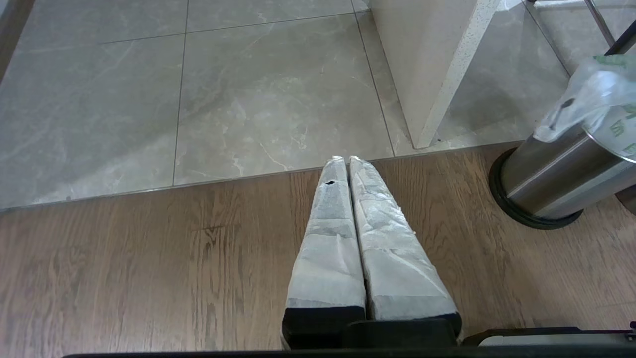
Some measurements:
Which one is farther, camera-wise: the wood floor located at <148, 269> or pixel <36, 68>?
pixel <36, 68>
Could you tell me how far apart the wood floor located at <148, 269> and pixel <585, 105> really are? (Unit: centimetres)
96.2
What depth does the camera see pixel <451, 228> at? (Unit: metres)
0.796
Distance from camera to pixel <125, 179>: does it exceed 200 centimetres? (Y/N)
N
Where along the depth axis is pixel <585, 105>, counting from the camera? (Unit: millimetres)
554
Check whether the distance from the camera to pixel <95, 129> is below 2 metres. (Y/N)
Y
